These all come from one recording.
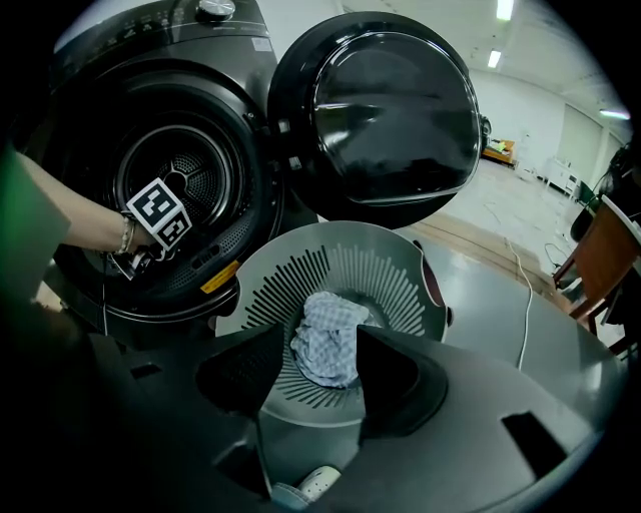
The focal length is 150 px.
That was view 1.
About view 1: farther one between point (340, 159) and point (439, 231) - Point (439, 231).
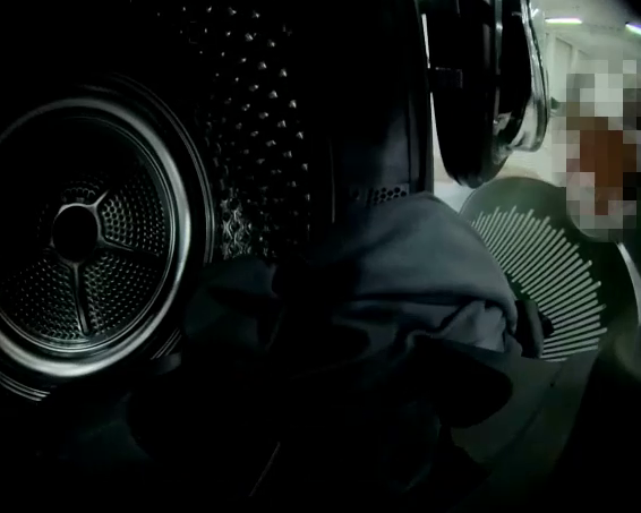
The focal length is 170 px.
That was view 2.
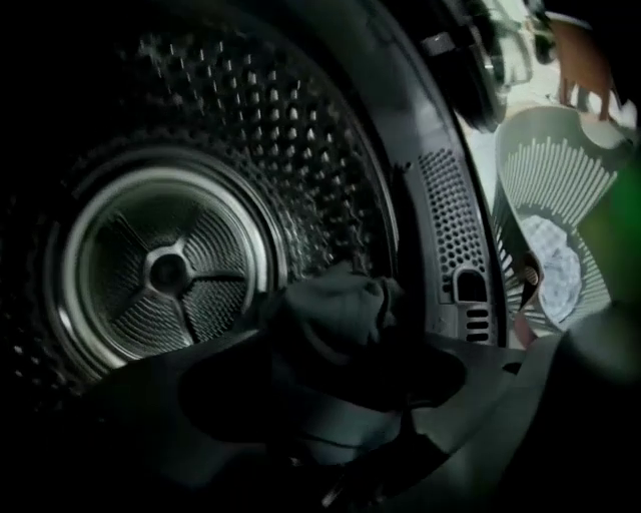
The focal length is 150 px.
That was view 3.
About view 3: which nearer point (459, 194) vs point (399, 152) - Point (459, 194).
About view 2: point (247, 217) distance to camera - 32.4 centimetres.
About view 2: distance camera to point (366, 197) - 14.5 centimetres.
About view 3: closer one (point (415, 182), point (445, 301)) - Point (445, 301).
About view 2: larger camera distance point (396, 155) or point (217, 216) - Point (217, 216).
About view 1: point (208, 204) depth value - 57.2 centimetres.
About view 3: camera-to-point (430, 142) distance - 10.3 centimetres.
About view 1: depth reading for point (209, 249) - 29.6 centimetres.
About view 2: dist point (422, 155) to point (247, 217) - 30.7 centimetres.
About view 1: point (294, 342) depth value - 38.5 centimetres.
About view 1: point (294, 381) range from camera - 30.6 centimetres.
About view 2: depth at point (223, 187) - 33.1 centimetres.
